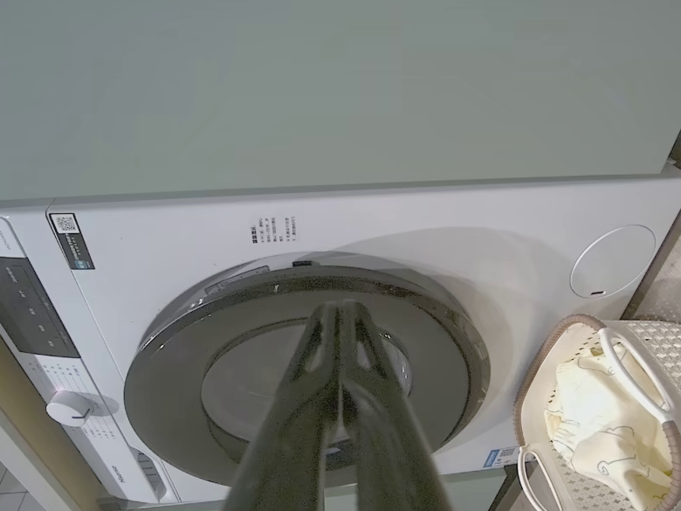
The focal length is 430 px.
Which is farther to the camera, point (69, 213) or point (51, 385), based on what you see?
point (51, 385)

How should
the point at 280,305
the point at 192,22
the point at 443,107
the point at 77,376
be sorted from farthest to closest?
the point at 77,376 → the point at 280,305 → the point at 443,107 → the point at 192,22

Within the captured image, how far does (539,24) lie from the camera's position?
1.157ft

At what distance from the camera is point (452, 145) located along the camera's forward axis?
403 millimetres

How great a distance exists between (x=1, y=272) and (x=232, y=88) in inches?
12.07

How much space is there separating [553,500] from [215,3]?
71.8cm

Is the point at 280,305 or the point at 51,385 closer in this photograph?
the point at 280,305

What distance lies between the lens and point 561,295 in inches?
21.32

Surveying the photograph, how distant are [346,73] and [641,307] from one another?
52.5 centimetres

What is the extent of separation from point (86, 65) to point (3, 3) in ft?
0.206

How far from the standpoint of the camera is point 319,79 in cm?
35.4

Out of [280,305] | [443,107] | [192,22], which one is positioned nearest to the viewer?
[192,22]

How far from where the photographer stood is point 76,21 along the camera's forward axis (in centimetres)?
30.6

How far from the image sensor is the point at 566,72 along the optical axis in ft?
1.244

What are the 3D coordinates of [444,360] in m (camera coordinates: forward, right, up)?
(0.531, 0.130, -0.132)

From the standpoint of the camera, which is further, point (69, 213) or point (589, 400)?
point (589, 400)

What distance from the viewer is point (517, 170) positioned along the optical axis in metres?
0.427

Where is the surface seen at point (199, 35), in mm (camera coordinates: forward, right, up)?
(324, -107, 167)

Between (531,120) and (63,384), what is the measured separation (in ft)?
2.020

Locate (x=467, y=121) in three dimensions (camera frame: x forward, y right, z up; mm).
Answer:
(392, 117, 122)

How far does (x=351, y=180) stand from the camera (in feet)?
1.343

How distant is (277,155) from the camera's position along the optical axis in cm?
38.6

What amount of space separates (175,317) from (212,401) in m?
0.184
